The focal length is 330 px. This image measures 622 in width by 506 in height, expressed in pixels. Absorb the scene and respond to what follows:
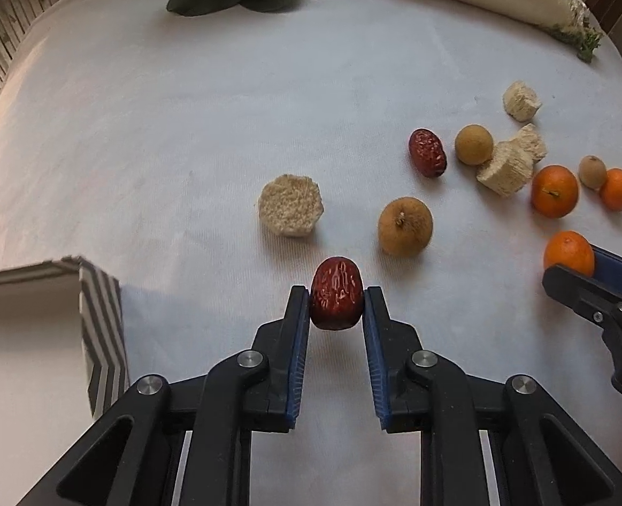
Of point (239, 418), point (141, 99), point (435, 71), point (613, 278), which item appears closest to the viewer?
point (239, 418)

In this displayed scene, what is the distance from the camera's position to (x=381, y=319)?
0.099 m

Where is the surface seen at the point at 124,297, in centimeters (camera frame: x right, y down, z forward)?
(-9.0, 2.3, 14.0)

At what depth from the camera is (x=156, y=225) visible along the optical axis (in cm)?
15.3

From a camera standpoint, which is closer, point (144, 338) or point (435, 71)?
point (144, 338)

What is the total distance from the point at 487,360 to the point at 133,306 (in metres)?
0.173

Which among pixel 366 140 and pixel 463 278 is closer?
pixel 463 278

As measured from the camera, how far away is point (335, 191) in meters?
0.165

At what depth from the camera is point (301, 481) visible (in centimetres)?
12.0

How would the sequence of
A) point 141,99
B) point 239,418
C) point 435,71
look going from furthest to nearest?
1. point 435,71
2. point 141,99
3. point 239,418

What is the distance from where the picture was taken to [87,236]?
0.486 feet

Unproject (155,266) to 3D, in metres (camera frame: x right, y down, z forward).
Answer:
(-0.075, 0.008, 0.147)

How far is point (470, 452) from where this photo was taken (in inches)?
1.96

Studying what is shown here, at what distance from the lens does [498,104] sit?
0.198 m

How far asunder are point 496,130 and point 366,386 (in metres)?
0.183

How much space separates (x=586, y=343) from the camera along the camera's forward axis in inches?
5.66

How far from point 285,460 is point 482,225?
15.5 cm

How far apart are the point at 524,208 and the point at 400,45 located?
0.153 meters

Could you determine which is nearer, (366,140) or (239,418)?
(239,418)

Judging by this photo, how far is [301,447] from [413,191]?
13.8 centimetres

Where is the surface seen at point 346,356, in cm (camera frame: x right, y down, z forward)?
(1.5, 4.6, 14.0)

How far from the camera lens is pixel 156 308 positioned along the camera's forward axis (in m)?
0.140
